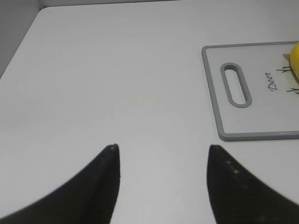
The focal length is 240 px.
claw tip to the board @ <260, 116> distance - 32.2 cm
